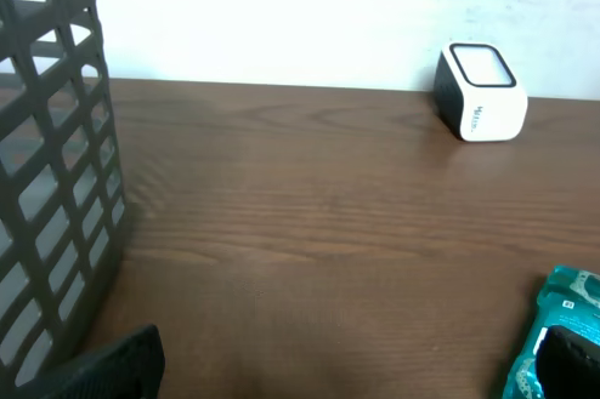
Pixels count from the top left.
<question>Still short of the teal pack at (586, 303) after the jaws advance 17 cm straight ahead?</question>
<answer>nope</answer>
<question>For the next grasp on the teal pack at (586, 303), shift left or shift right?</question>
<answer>right</answer>
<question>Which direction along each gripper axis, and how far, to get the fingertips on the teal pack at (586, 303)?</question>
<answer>right by 15.4 cm; down by 9.4 cm; forward by 12.9 cm</answer>
